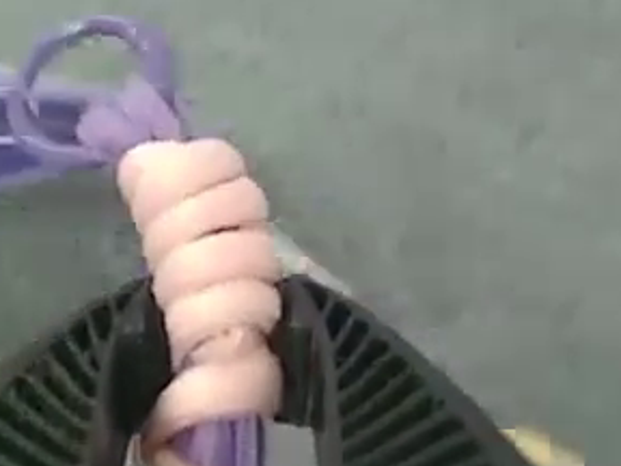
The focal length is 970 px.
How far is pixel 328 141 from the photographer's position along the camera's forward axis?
1.167 ft

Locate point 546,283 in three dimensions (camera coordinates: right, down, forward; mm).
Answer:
(80, 17, 335)

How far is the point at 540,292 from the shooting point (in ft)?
1.093

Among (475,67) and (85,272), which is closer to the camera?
(85,272)

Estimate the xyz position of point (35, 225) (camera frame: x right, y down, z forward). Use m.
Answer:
(-0.092, -0.003, 0.325)

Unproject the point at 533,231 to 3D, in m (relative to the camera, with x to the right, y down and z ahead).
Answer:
(0.078, -0.001, 0.345)

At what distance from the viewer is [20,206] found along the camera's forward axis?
1.077 ft

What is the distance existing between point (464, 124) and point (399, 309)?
0.274ft

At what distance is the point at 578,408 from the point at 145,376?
226mm

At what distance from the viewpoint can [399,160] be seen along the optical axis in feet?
1.165

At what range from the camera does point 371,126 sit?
36.1cm

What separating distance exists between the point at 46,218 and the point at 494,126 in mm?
167

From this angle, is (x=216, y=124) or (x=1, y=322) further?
(x=216, y=124)

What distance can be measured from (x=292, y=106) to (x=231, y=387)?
253 mm

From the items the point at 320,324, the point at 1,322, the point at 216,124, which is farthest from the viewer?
the point at 216,124

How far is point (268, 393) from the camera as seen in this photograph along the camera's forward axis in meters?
0.120

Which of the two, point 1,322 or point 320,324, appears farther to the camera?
point 1,322

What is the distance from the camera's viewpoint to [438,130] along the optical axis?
0.364 m

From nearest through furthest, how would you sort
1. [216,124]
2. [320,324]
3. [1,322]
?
[320,324] < [1,322] < [216,124]

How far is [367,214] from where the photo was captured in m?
0.342

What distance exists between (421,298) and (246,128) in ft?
0.292

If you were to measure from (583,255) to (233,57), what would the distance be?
0.487 feet

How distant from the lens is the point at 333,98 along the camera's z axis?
0.366 m
